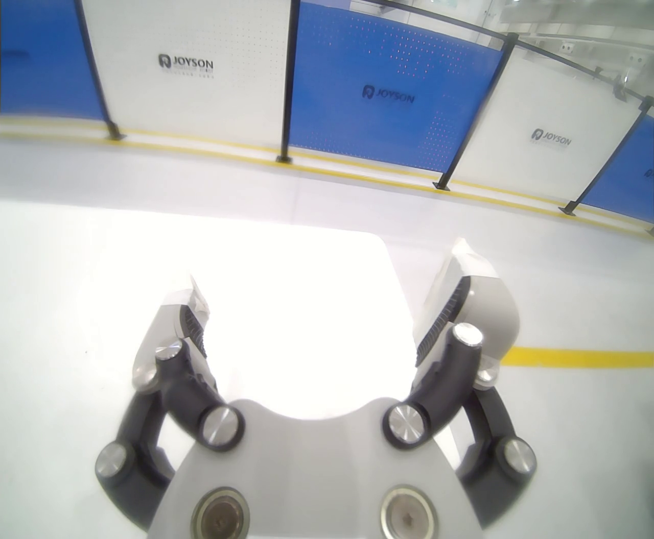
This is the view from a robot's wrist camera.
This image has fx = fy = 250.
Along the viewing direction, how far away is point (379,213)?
Looking through the camera, point (379,213) is about 179.9 cm away.
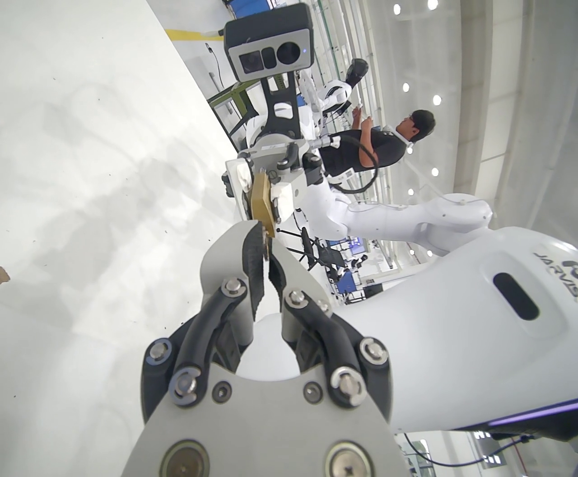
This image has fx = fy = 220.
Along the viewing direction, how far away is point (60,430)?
Looking through the camera, point (60,430) is about 12.9 cm away.
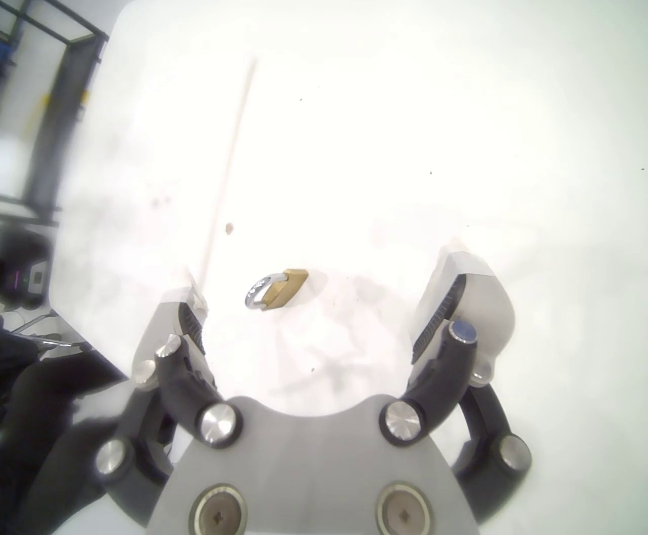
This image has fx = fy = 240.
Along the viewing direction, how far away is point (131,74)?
Looking through the camera, point (131,74) is about 36.5 cm away.
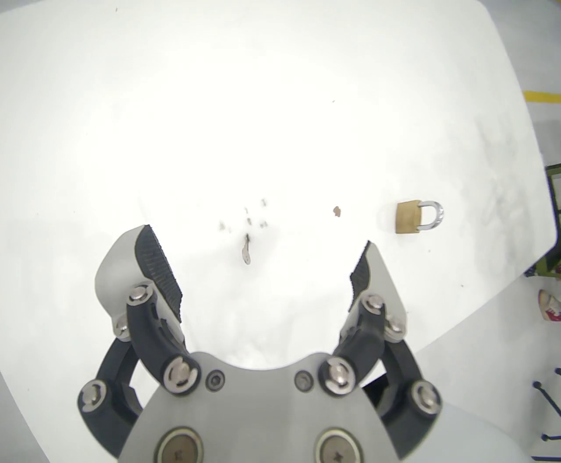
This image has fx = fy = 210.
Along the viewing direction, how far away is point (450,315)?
Looking through the camera, point (450,315) is about 32.3 cm away.
